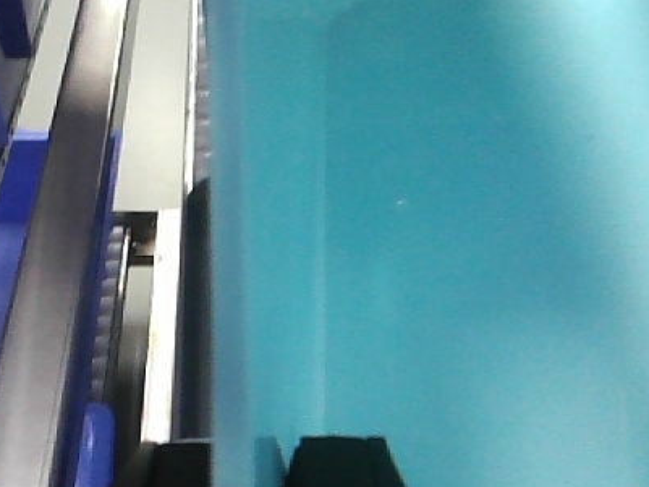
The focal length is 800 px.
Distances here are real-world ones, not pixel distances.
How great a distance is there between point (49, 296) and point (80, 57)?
0.20 meters

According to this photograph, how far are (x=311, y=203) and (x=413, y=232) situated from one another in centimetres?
3.3

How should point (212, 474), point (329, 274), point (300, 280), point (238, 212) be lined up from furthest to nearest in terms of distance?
point (329, 274), point (300, 280), point (238, 212), point (212, 474)

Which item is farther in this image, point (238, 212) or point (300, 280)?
point (300, 280)

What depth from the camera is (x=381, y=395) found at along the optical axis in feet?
0.62

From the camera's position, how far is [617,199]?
210 millimetres

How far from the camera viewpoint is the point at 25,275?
1.324ft

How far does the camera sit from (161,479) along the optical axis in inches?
3.65

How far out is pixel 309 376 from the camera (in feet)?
0.57

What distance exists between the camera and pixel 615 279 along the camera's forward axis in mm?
204

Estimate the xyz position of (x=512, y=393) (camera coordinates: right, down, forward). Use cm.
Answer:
(4.3, 3.5, 19.2)

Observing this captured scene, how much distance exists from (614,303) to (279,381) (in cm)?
10.6

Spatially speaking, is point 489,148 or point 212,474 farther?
point 489,148

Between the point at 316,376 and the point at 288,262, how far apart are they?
4.2 centimetres

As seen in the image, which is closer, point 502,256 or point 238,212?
point 238,212

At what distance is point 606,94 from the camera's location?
21.7cm

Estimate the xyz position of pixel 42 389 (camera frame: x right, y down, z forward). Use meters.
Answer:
(-0.132, 0.068, 0.364)

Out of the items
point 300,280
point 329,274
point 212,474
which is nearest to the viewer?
point 212,474

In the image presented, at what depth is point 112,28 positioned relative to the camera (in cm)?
58.1

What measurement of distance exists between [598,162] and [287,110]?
0.308 feet

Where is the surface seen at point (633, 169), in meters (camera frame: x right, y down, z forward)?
(0.077, -0.019, 0.213)

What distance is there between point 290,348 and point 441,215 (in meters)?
0.07

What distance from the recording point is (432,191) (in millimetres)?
208
